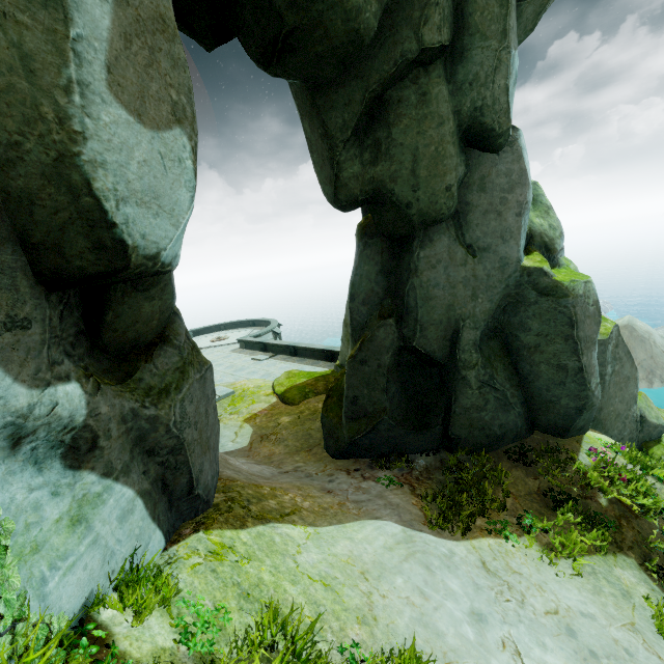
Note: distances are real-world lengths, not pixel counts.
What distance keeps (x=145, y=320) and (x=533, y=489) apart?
8858 mm

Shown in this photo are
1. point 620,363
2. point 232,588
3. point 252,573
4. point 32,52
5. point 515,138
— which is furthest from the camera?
point 620,363

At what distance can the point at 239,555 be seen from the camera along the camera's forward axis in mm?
4320

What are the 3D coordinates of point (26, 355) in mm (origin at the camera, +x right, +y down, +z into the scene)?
(-2443, 187, 2654)

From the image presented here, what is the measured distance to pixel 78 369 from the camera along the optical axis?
322 centimetres

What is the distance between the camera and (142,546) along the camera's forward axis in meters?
3.73

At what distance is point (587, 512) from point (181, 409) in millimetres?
8497

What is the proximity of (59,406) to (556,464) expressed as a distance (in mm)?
9479

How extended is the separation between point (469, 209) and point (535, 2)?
14.9 feet

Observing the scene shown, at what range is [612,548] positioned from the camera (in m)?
6.71

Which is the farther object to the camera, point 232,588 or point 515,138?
point 515,138

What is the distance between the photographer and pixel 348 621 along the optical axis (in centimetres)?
409

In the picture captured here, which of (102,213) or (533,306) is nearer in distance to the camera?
(102,213)

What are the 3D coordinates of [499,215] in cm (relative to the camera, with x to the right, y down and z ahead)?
(397, -277, 787)

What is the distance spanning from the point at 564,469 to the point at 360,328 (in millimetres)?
5918

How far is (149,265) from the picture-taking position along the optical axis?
9.92ft

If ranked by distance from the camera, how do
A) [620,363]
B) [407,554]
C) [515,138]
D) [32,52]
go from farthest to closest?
[620,363], [515,138], [407,554], [32,52]

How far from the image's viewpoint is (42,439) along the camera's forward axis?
114 inches

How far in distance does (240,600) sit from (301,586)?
2.82ft

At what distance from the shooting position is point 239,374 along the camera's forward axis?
21.8 m

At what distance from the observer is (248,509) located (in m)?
5.39

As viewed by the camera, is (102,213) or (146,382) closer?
(102,213)

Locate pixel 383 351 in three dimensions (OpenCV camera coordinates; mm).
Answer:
(1341, 501, 8672)
